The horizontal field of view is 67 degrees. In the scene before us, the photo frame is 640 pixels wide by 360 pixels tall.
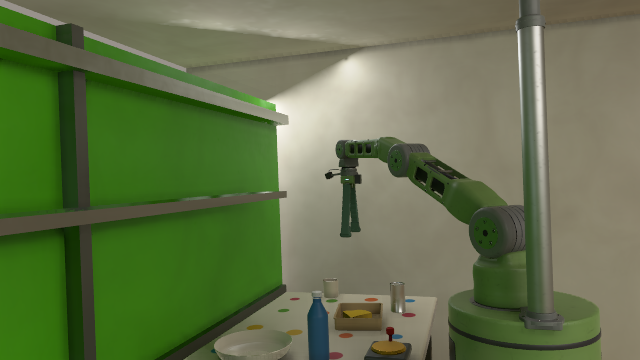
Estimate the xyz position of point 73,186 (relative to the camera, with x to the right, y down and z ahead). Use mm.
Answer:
(-630, 17, 1226)

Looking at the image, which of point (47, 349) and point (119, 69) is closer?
point (47, 349)

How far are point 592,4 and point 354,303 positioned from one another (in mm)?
1672

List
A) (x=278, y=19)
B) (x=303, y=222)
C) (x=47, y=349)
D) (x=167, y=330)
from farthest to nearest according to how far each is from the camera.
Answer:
(x=303, y=222) → (x=278, y=19) → (x=167, y=330) → (x=47, y=349)

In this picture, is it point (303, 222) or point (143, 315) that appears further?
point (303, 222)

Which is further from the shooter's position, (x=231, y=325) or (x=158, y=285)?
(x=231, y=325)

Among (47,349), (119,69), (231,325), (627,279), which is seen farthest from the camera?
(627,279)

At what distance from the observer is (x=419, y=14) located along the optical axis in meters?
2.153

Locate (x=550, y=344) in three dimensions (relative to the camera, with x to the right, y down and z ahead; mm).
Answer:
(484, 346, 1008)

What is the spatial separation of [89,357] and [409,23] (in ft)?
6.186

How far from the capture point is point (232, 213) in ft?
6.961

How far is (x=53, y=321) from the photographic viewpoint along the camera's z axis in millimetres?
1197

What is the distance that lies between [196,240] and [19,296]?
29.91 inches

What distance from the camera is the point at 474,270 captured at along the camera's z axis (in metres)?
1.187

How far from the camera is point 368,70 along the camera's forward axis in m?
2.647

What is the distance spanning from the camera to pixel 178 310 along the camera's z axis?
1.706 metres

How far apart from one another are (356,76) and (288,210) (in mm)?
856

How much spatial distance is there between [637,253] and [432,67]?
4.396ft

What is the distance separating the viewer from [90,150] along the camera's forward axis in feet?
4.379

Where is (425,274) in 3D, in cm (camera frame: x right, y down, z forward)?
(56.5, 50.6, 257.1)

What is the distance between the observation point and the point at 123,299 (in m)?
1.440

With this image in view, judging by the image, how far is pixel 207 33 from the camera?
7.580 ft

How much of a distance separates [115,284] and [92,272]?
163 mm
